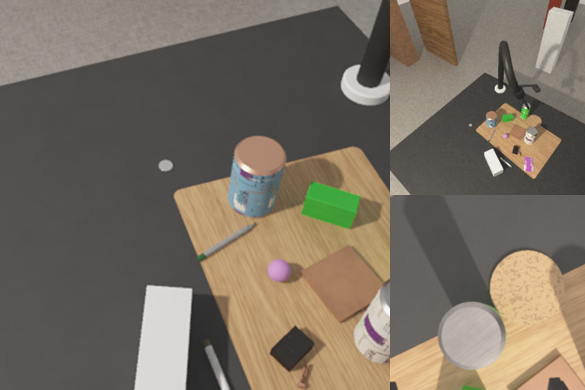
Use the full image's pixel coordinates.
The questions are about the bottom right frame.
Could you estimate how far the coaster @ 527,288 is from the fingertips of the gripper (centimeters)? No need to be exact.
Something like 19 centimeters.
